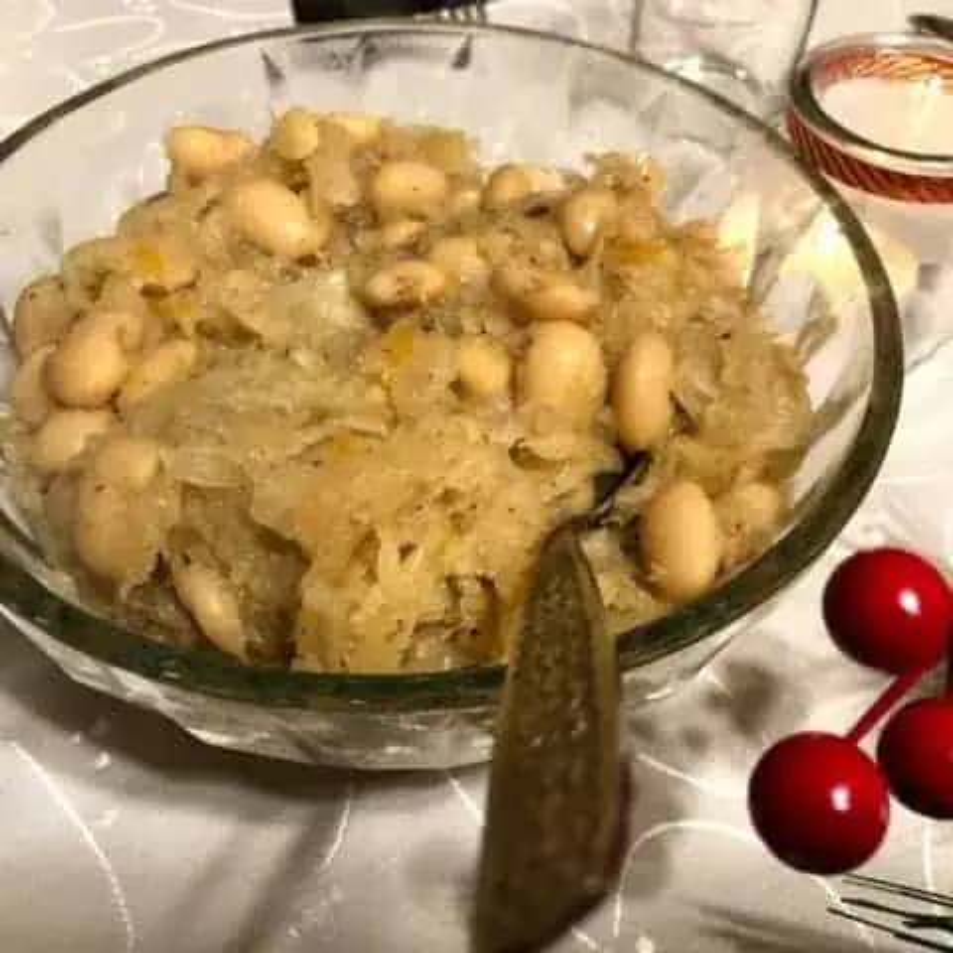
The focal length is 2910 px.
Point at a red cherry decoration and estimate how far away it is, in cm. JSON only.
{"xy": [818, 803], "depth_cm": 39.3}
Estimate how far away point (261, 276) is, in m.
0.483
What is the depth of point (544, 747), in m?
0.326
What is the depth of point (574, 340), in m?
0.458
